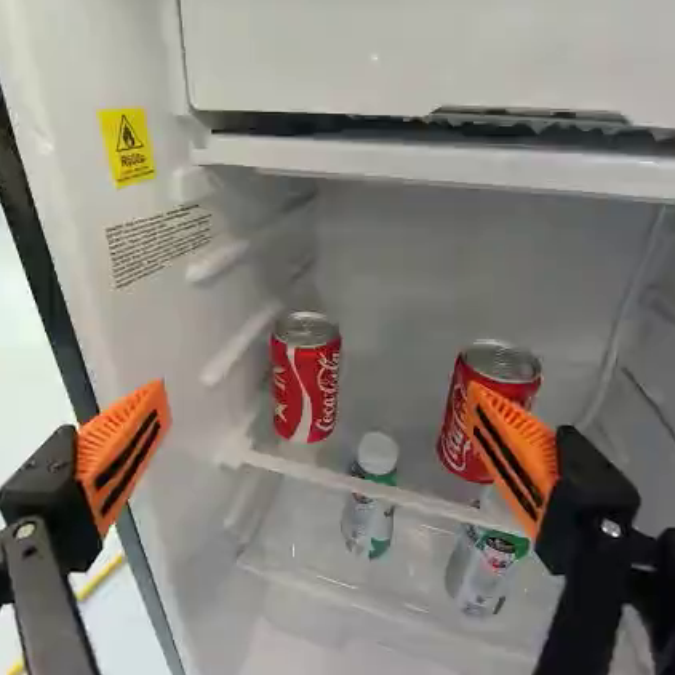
Need to know how long the red can at pixel x=306, y=341 is before moving on. Measure in cm. Answer in a sentence. In the real world, the longest dimension of the red can at pixel x=306, y=341 is about 11.0cm.
Check whether the width of the red can at pixel x=306, y=341 is under 4cm. (Y/N) N
Check which of the white cap at pixel x=376, y=450 and the fridge at pixel x=533, y=98 is farther from the camera. Answer in a sentence. Between the white cap at pixel x=376, y=450 and the fridge at pixel x=533, y=98, the object deeper in the scene is the white cap.
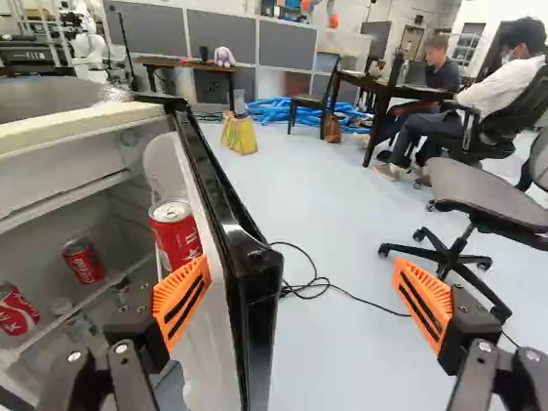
Need to know how long the red metal can at pixel x=81, y=258 is before moving on. Measure in cm. Answer in a sentence. In the real world, the longest dimension of the red metal can at pixel x=81, y=258 is about 11.0cm.
Check which of the fridge at pixel x=81, y=154 and the red metal can at pixel x=81, y=258 is farther from the camera. Answer in a sentence. Between the fridge at pixel x=81, y=154 and the red metal can at pixel x=81, y=258, the object deeper in the scene is the red metal can.
